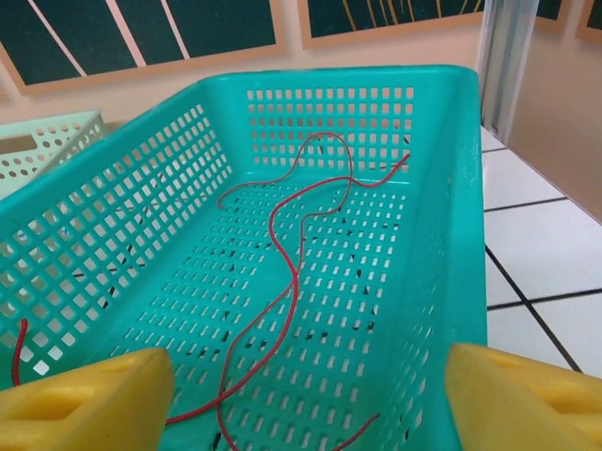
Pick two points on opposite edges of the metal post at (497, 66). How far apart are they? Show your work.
True size ≈ 5.5 cm
Opposite edges: (478, 63), (523, 72)
Apparent size = √((523 - 478)² + (72 - 63)²) = 46 px
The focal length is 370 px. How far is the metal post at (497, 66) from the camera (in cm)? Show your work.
Depth = focal length × true size / apparent size = 370 × 5.5 / 46 = 44.2 cm
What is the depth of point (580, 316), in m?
0.228
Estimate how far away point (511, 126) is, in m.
0.473
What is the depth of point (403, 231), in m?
0.303
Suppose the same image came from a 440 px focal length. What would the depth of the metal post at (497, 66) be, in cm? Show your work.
Depth = focal length × true size / apparent size = 440 × 5.5 / 46 = 52.6 cm
